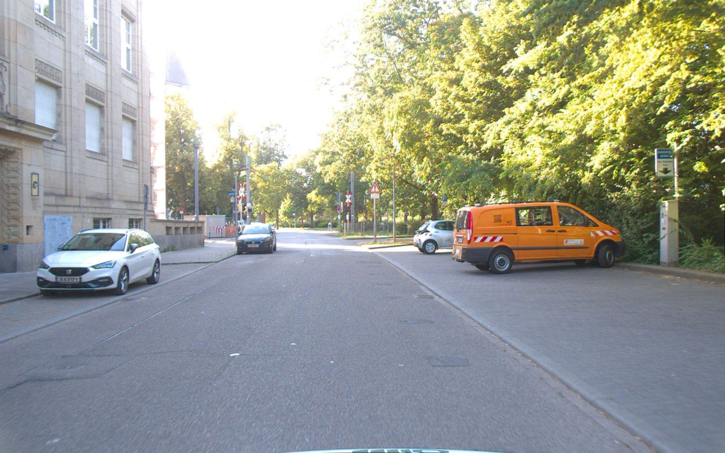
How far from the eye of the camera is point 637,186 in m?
17.7

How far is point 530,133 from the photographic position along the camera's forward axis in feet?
70.3

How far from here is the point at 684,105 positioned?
1793 centimetres

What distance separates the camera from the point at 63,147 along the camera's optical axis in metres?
20.5

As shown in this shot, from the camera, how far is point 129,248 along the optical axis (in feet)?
47.9

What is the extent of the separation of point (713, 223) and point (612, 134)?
3.87 meters

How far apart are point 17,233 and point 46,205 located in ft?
5.45

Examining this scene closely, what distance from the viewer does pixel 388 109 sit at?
33.4m

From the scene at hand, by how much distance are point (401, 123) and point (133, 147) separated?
1418cm

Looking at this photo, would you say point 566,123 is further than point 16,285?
Yes

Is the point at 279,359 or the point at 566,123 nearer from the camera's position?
the point at 279,359

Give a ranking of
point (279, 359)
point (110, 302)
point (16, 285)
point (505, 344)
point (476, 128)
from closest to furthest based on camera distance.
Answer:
point (279, 359) → point (505, 344) → point (110, 302) → point (16, 285) → point (476, 128)

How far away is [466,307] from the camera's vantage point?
11126mm

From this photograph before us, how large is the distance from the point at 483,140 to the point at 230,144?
54.3 meters

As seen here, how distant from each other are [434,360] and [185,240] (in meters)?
28.6

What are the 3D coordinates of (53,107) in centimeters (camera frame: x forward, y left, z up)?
(2033, 1050, 368)

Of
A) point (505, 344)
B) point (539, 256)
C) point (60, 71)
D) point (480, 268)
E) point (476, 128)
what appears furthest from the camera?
point (476, 128)

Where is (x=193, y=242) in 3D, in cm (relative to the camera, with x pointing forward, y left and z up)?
(3509, 1006, -109)

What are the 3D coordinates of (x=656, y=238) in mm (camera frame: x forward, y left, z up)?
(17826, -8415, -429)

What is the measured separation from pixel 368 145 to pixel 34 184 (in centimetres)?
2456

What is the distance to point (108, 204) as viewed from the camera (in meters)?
23.7

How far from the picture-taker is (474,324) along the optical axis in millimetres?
9517

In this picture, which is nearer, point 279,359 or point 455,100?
point 279,359
